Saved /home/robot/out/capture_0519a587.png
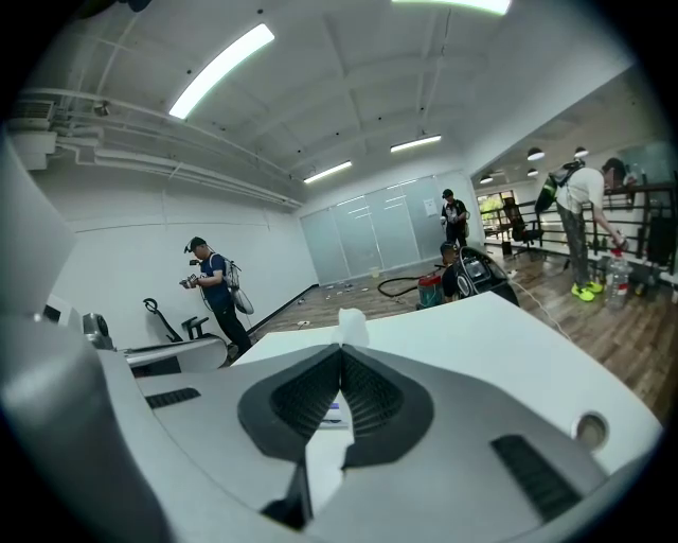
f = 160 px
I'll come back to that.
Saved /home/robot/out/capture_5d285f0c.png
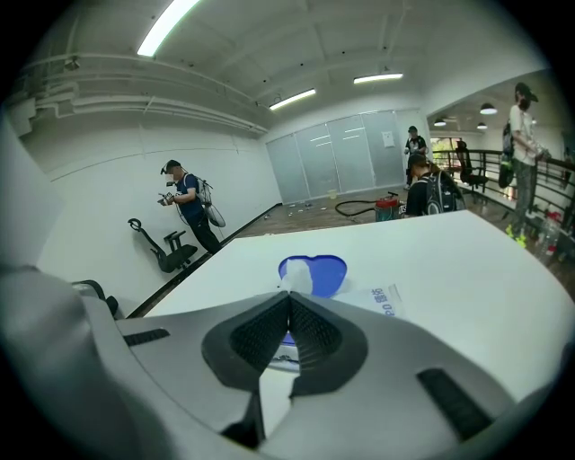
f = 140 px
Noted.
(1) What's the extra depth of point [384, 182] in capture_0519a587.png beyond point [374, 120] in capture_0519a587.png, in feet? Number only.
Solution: 4.2
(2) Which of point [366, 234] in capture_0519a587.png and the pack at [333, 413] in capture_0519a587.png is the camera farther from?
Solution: point [366, 234] in capture_0519a587.png
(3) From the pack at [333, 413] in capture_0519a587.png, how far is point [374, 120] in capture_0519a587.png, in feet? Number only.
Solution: 14.8
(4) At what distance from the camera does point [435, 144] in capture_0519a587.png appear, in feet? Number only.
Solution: 11.5
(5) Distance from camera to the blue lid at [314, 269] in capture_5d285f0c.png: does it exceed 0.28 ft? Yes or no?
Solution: Yes
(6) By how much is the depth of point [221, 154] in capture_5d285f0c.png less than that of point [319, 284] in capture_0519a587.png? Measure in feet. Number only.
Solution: 7.4
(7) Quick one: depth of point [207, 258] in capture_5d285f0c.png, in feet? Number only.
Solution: 7.4
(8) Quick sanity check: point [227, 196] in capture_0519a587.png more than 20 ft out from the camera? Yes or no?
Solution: No
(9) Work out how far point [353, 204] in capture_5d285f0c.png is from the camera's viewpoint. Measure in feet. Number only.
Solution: 9.4
